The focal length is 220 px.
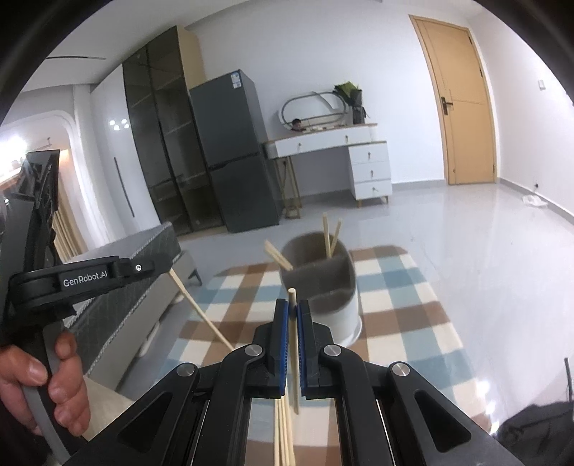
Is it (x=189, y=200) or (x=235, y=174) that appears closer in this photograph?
(x=235, y=174)

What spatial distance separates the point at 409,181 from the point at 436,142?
0.572 m

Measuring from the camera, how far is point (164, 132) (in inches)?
63.74

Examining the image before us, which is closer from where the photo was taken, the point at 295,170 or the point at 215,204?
the point at 215,204

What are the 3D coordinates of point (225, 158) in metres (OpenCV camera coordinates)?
(-0.545, -0.740, 1.643)

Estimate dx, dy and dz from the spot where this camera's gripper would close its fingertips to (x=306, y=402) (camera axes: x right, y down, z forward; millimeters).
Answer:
(19, 190, 140)

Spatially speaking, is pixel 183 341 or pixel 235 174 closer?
pixel 183 341

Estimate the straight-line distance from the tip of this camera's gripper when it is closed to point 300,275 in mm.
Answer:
206

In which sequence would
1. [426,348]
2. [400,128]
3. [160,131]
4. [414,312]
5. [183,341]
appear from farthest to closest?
[400,128] → [160,131] → [183,341] → [414,312] → [426,348]

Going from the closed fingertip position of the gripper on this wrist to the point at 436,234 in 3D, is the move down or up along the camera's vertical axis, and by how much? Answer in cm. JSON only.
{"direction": "up", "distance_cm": 12.6}

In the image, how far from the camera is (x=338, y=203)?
2.086 m

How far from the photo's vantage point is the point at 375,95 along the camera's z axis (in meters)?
1.688

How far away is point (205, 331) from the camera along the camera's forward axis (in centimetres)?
45.1

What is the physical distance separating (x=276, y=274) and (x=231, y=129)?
1.439 m

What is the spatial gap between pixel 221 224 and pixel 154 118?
1.316m

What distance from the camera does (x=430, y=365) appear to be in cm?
26.1

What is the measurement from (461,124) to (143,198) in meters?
3.644

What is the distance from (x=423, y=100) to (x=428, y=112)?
14.1 centimetres

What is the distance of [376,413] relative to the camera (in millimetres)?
44

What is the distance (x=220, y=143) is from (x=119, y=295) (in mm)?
1384

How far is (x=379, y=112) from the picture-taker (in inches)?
69.90

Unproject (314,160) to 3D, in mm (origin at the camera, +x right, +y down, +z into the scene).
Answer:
(222, -898, 2116)

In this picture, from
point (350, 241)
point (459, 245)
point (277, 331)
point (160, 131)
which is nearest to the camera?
point (277, 331)

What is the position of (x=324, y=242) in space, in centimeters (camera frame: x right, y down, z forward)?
(5.2, -1.1, 35.2)

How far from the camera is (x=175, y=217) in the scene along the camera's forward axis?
6.728ft

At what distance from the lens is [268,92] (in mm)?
1781

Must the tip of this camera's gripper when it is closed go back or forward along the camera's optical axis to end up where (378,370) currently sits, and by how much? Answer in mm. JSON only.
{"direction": "back", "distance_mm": 63}
